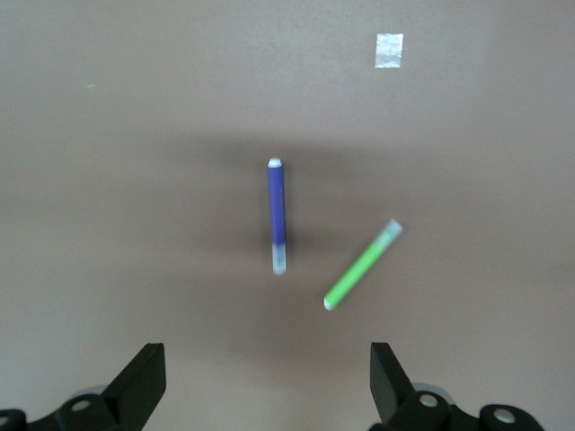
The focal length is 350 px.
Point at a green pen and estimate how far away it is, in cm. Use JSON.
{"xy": [386, 237], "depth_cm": 38.7}
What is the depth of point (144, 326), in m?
0.458
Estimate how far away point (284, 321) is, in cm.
44.2
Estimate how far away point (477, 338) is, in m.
0.434
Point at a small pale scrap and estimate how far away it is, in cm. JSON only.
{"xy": [390, 44], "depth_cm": 32.7}
